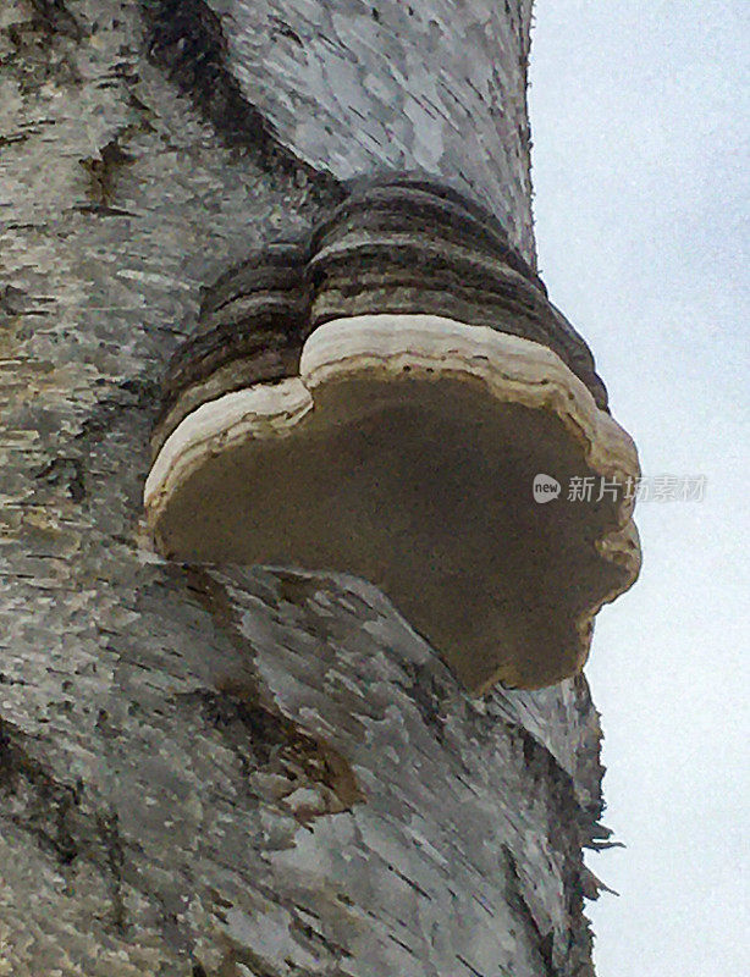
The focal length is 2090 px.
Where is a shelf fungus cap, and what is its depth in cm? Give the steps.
Location: (420, 487)
Endpoints: (171, 425), (637, 542)
Apparent size = √((637 - 171)² + (542 - 425)²) = 480 px
Actual size ≈ 19.0 cm
Distance = focal length × actual size / apparent size = 2090 × 19.0 / 480 = 82.7 cm
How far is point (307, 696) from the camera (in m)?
0.839
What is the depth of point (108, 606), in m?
0.843
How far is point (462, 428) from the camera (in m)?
0.806
